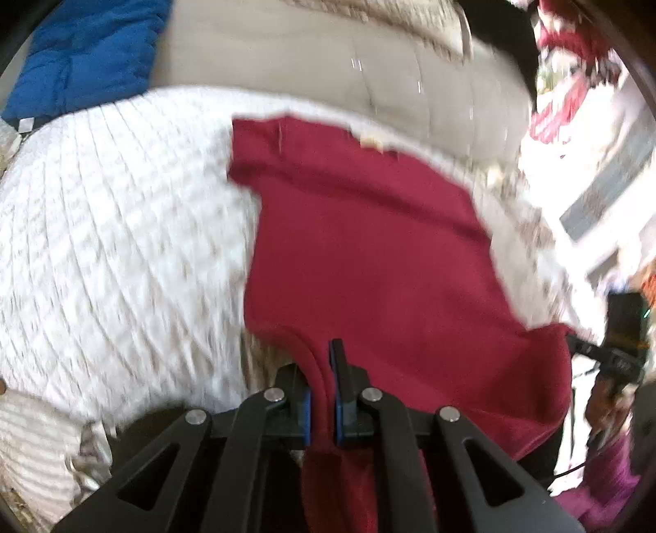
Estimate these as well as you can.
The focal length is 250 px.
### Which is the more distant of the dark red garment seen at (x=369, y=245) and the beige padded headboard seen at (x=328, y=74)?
The beige padded headboard

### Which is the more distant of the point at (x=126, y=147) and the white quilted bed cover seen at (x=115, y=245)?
The point at (x=126, y=147)

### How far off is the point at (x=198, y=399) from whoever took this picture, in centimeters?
Approximately 15.8 centimeters

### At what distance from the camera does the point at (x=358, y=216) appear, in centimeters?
Approximately 26.8 centimeters

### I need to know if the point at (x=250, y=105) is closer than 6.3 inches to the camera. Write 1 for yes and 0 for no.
0

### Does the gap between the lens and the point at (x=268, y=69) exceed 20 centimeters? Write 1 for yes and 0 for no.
1

